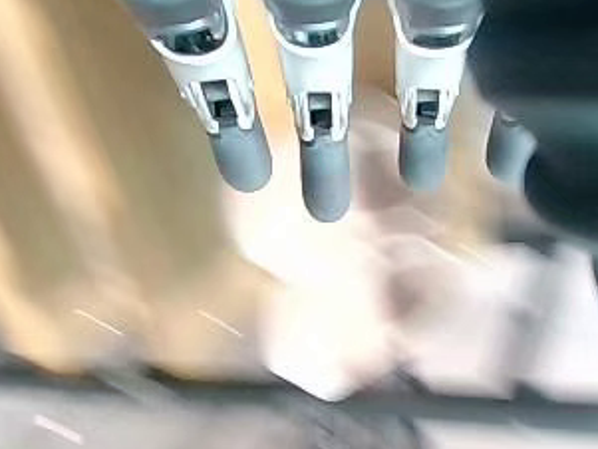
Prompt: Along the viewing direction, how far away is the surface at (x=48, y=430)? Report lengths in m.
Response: 0.787m or so.

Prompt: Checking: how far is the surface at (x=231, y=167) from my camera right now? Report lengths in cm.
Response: Roughly 18.7cm.

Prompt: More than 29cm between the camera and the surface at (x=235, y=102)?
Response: No.

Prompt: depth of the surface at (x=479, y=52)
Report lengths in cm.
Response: Depth: 5.8cm.

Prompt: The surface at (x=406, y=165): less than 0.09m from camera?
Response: No.

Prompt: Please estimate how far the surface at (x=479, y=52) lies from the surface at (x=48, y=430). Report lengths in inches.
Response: Roughly 33.5in.

